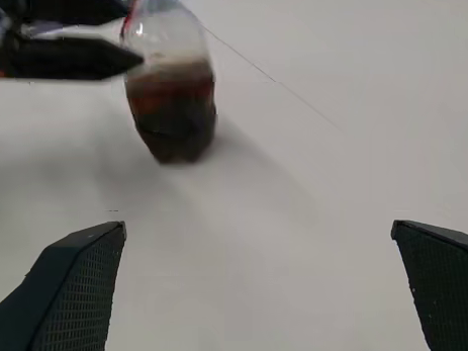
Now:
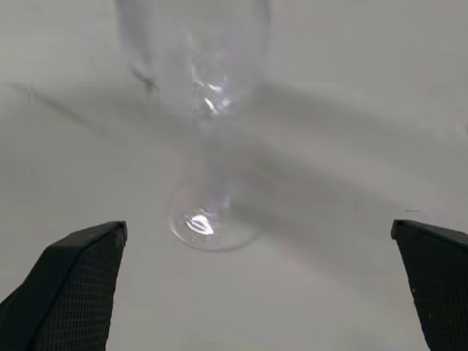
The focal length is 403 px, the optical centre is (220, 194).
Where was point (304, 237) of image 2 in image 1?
out of view
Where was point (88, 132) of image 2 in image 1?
[221, 178]
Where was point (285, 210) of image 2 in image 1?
out of view
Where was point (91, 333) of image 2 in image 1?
on the gripper
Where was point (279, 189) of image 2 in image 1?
hidden
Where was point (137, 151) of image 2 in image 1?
[271, 218]
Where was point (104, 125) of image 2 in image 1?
[240, 175]
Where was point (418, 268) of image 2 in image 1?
on the gripper
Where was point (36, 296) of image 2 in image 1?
on the gripper
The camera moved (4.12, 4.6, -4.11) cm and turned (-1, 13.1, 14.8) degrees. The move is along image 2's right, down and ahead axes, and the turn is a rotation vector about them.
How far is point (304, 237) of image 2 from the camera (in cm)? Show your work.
Same point in image 1: out of view, so can't triangulate
Depth: about 25.7 cm
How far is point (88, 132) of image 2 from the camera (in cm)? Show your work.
Same point in image 1: (221, 178)
Lens distortion: small
Corrected for the turn = (221, 178) rotated by (1, -13.1, -14.8) degrees = (123, 183)
Disparity in y = 183 - 132 = 51 px
Pixels from centre = 183 - 194 = -11 px
Depth = (focal length * move down - pixels from centre * move ahead) / disparity = (403 * 4.6 - (-11) * (-4.11)) / 51 = (1853.8 - 45.21) / 51 = 1808.59 / 51 = 35.5 cm
